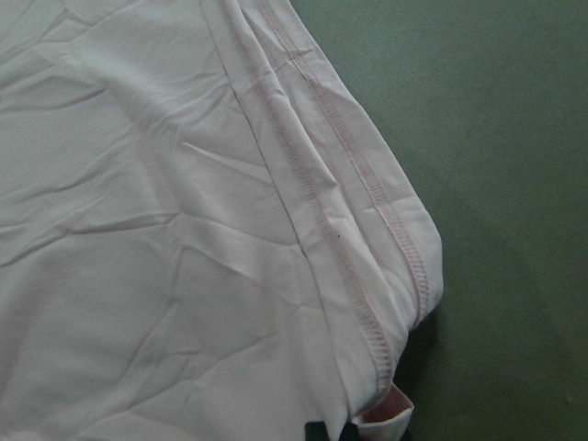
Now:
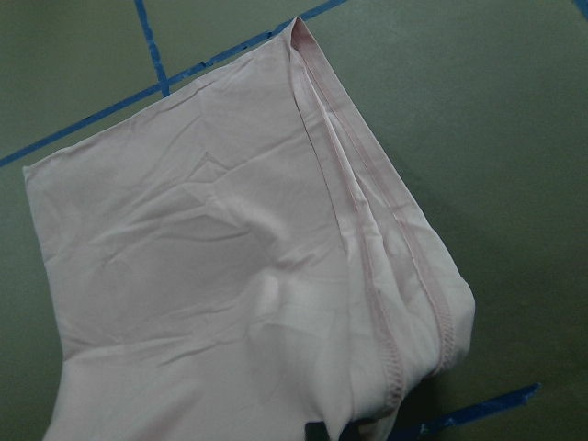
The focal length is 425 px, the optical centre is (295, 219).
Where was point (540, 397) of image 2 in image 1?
out of view
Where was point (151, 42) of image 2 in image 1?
out of view
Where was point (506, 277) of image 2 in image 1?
out of view
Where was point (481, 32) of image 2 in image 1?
out of view
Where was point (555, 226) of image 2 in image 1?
out of view
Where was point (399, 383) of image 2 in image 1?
moved
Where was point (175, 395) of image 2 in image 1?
out of view
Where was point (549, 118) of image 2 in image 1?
out of view
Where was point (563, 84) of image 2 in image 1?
out of view
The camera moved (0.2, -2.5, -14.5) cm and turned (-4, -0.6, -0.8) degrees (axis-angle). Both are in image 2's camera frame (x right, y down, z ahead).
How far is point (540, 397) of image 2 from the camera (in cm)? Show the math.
Match in image 1: out of view, so can't triangulate
Depth: about 30.2 cm
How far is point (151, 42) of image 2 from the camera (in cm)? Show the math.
Match in image 1: out of view, so can't triangulate
Depth: about 47.7 cm
